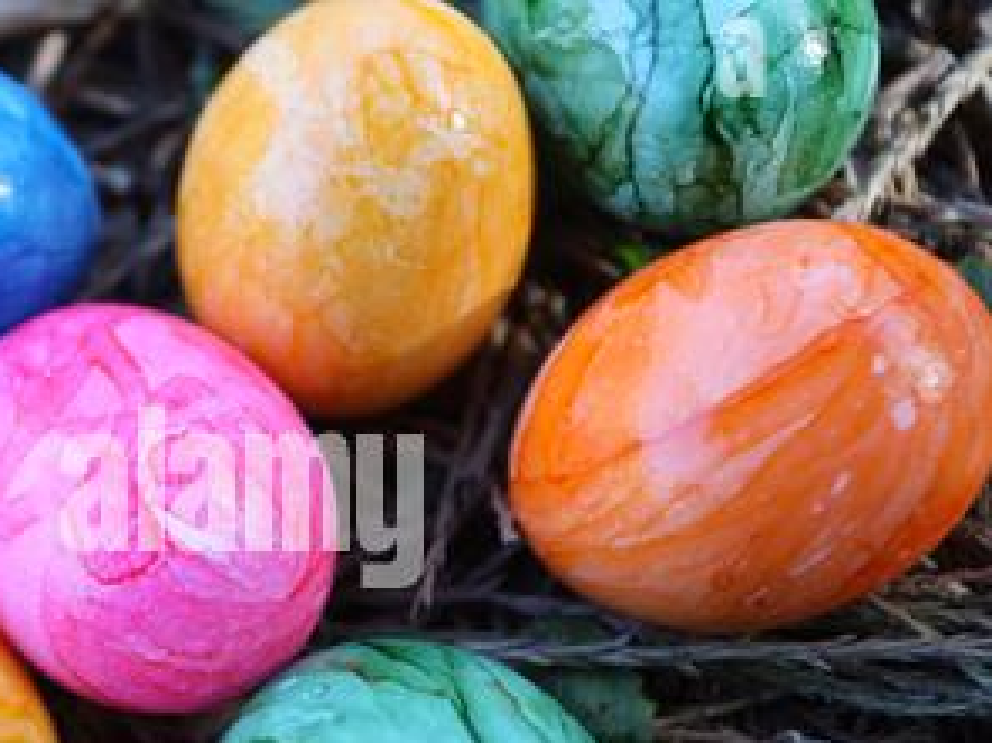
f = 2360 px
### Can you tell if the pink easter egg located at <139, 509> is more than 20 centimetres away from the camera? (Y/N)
Y.

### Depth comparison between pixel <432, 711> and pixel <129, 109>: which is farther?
Pixel <129, 109>.

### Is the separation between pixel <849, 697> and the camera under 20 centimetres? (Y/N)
N.

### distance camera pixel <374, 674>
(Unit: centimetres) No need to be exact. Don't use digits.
Twenty-seven centimetres.

